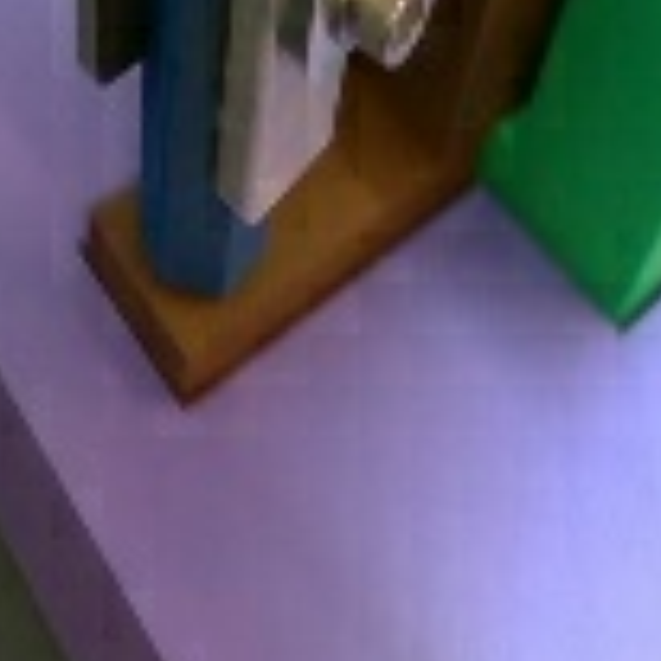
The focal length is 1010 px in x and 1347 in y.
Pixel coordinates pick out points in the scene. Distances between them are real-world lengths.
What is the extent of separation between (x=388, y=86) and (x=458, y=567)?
2.80 inches

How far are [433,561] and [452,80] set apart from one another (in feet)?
0.210

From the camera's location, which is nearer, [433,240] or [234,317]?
[234,317]

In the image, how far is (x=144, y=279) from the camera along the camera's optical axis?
171mm

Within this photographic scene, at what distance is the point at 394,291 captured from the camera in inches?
7.58

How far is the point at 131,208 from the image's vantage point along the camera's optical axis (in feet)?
0.587

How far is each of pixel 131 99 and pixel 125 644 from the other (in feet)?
0.279

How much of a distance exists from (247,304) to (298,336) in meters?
0.014

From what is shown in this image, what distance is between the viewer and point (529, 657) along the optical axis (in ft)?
0.534

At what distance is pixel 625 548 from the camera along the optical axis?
17.6 cm

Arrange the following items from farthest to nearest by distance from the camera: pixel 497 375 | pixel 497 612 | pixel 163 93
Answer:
pixel 497 375 > pixel 497 612 > pixel 163 93

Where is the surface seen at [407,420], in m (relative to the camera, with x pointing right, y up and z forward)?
(0.013, -0.012, 0.179)

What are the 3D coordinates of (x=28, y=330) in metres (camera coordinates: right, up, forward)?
(-0.053, 0.000, 0.172)

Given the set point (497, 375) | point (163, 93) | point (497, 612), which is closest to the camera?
point (163, 93)

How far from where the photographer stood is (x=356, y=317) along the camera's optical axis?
188mm

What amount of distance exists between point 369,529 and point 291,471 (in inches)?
0.56

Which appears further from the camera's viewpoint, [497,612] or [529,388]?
[529,388]

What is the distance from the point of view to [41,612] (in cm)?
20.1

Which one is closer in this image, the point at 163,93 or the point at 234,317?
the point at 163,93

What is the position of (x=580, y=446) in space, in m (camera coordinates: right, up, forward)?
(0.042, -0.015, 0.184)

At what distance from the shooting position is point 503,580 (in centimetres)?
16.8

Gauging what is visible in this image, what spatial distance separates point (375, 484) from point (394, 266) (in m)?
0.037

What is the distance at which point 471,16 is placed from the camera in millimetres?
177
